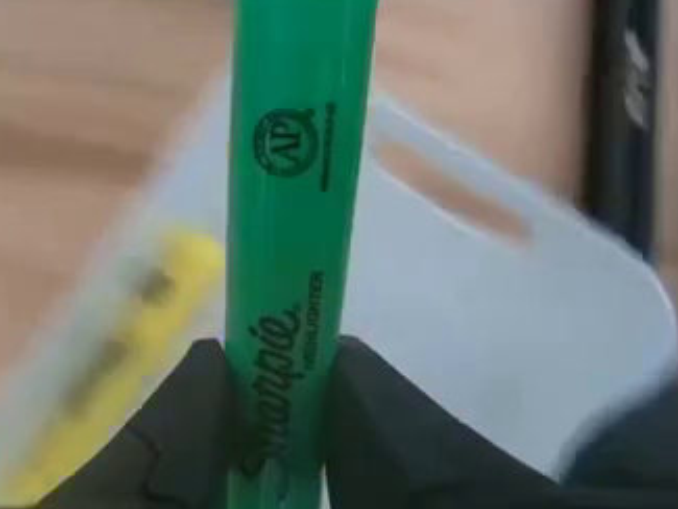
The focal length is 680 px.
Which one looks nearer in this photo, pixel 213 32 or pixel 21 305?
pixel 21 305

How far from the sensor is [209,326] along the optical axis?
0.24m

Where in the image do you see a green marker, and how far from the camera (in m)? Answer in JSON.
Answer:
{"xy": [303, 147], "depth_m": 0.082}

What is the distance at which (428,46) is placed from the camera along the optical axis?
0.29 m

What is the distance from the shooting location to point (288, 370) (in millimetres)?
92

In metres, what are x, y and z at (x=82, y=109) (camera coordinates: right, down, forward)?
(-0.099, -0.056, 0.248)

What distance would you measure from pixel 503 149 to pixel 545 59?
4.6cm

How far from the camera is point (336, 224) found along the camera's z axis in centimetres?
8.7

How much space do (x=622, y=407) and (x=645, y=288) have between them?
48 mm

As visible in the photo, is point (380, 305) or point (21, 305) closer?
point (21, 305)

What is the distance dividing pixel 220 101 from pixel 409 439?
0.21 m

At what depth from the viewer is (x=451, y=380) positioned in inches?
10.37

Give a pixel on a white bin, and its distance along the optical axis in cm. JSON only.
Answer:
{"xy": [522, 293], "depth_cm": 27.8}

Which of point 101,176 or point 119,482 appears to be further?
point 101,176

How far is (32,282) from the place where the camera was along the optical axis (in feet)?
0.75

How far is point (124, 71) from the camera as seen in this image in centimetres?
25.5

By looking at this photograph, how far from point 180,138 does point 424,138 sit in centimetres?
9.8

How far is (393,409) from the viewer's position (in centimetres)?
8.1

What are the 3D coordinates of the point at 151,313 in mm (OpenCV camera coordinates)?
(-68, 22, 237)
